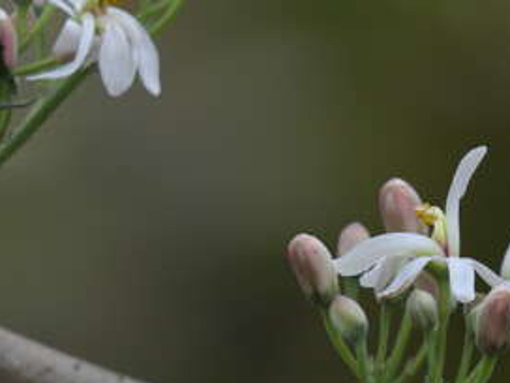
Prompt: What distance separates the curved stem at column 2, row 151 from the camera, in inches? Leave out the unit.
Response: 11.0

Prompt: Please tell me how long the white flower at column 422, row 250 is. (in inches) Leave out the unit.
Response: 1.0

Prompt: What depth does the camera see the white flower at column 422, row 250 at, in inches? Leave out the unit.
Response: 10.3

